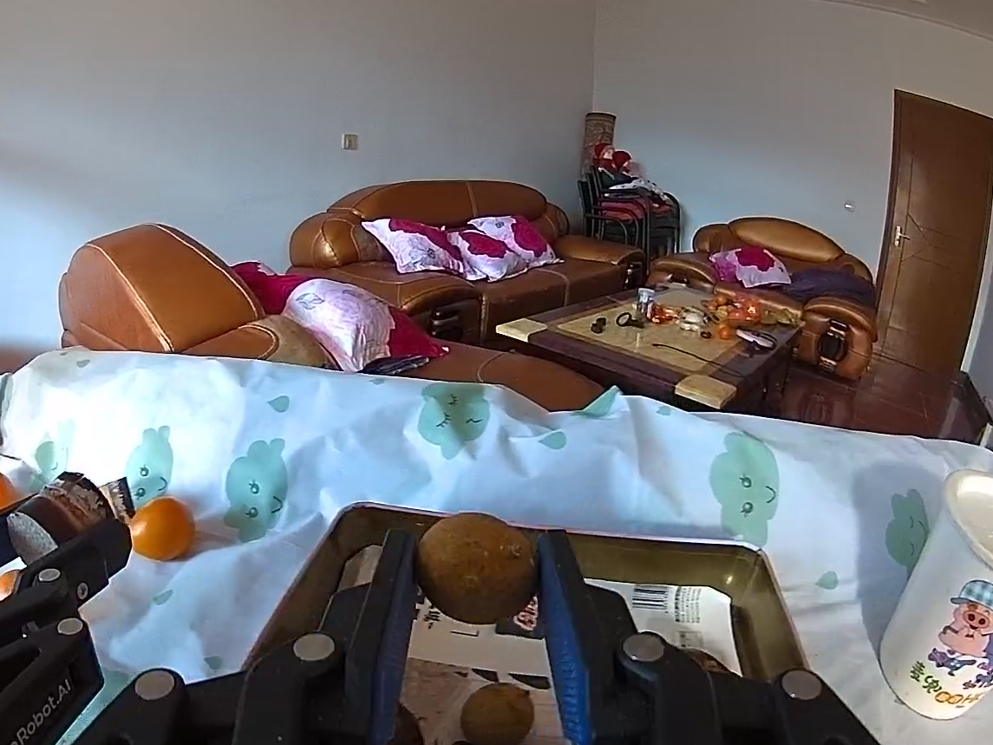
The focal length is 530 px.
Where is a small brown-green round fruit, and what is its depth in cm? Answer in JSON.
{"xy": [477, 571], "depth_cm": 10.7}
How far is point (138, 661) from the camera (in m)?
0.190
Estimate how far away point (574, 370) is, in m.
1.546
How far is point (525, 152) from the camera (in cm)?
366.0
